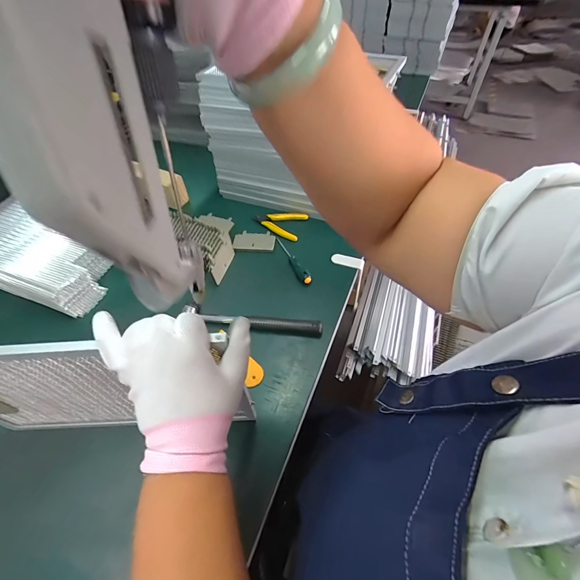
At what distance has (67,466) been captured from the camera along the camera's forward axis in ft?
1.321

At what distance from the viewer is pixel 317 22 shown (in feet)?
0.531

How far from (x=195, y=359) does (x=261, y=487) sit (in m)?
0.228

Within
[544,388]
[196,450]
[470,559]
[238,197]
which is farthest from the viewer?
[238,197]

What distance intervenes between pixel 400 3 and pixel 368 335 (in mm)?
1204

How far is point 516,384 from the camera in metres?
0.188

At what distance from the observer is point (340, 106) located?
0.650 feet

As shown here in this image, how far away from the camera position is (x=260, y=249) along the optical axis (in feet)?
2.030

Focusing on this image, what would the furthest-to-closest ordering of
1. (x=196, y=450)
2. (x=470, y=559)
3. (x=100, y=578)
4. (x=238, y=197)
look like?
(x=238, y=197) → (x=100, y=578) → (x=196, y=450) → (x=470, y=559)

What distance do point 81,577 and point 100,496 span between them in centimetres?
7.4

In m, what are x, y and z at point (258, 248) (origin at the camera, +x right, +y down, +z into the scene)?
(-0.065, -0.086, 0.622)

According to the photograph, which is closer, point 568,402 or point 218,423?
point 568,402

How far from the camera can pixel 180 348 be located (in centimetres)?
24.8

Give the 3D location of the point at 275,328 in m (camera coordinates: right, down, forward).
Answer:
(-0.025, 0.063, 0.498)

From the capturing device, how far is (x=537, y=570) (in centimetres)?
13.3

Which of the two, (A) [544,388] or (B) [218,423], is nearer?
(A) [544,388]

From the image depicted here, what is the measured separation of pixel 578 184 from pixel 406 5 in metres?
1.309

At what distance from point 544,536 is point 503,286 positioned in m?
0.133

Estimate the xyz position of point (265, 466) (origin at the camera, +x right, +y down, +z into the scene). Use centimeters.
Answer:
(-3.1, 22.6, 39.0)

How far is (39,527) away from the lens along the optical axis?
36.1 centimetres

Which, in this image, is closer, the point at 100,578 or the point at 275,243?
the point at 100,578

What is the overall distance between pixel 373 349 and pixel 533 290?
0.431 meters

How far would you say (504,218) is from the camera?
19.7cm
